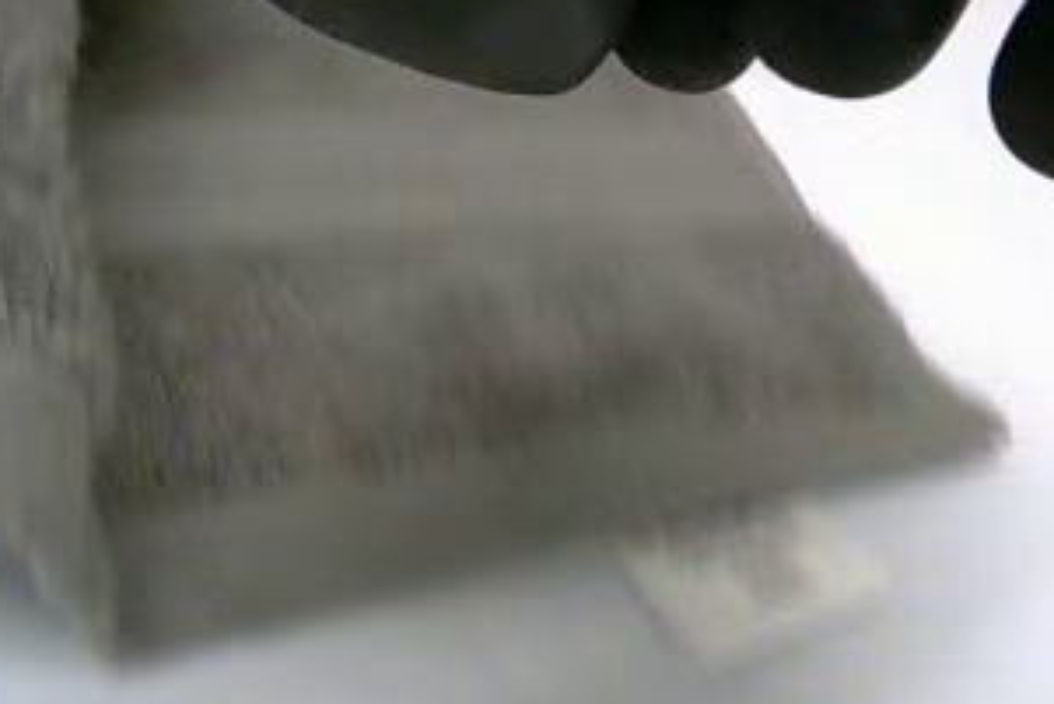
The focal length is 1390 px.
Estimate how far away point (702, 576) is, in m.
0.222
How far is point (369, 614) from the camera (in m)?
0.194
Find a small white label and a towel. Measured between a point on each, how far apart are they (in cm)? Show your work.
Small white label: at (761, 576), depth ≈ 22.8 cm
Towel: at (316, 366), depth ≈ 22.3 cm
Difference in the image plane ≈ 8.0 cm
Depth difference = 22.8 - 22.3 = 0.5 cm
Straight-line distance = sqrt(difference in the image plane^2 + depth difference^2) = sqrt(8.0^2 + 0.5^2) = 8.0 cm
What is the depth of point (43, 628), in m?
0.176
